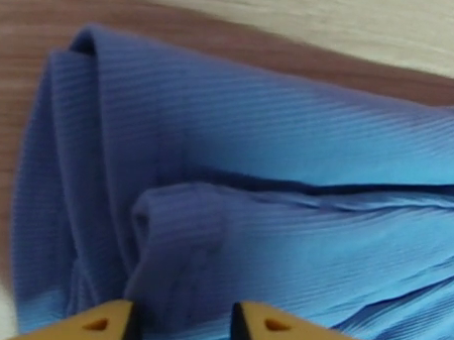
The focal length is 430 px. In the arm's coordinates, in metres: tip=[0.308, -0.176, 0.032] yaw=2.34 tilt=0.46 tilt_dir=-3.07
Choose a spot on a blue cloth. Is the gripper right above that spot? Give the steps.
Blue cloth: pixel (190, 183)
Where the gripper would land: (180, 301)
Gap right in the picture: about 0.005 m
Gap up in the picture: about 0.028 m
Picture right, in the arm's axes = (cos(yaw), sin(yaw)) = (cos(2.34), sin(2.34)) = (-0.696, 0.718)
Picture up, in the arm's axes = (-sin(yaw), cos(yaw)) = (-0.718, -0.696)
Move = gap right * picture right + gap up * picture up = 0.005 * (-0.696, 0.718) + 0.028 * (-0.718, -0.696) = (-0.024, -0.016) m
New position = tip + move = (0.308, -0.176) + (-0.024, -0.016) = (0.284, -0.192) m
Length of the move = sqrt((-0.024)^2 + (-0.016)^2) = 0.029 m
Lined up (within 0.02 m)? 0.029 >= 0.02, so no
